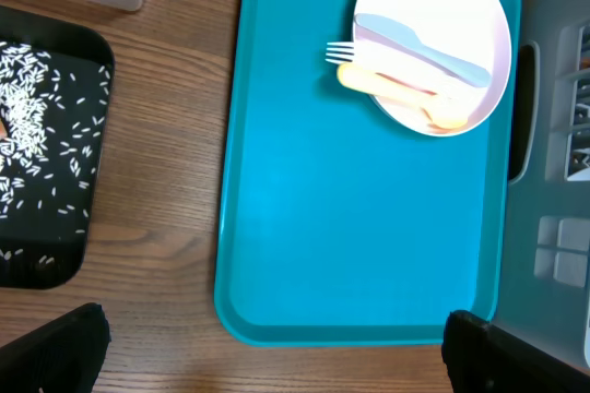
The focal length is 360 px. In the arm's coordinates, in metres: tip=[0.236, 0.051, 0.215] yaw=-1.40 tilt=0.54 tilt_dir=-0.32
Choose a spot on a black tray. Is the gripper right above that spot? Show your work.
Black tray: pixel (38, 230)
Spot straight below the gripper: (206, 237)
Error right in the image ≈ -0.130 m
Error up in the image ≈ 0.008 m
Image right, in the arm's axes = (cos(yaw), sin(yaw)) = (cos(-1.40), sin(-1.40)) = (0.170, -0.985)
Image up, in the arm's axes = (-sin(yaw), cos(yaw)) = (0.985, 0.170)
Move = error right * image right + error up * image up = -0.130 * (0.170, -0.985) + 0.008 * (0.985, 0.170) = (-0.014, 0.129) m
New position = tip + move = (0.236, 0.051) + (-0.014, 0.129) = (0.222, 0.180) m
Length of the move = sqrt((-0.014)^2 + 0.129^2) = 0.130 m
Lined up (within 0.02 m)? 0.130 >= 0.02, so no
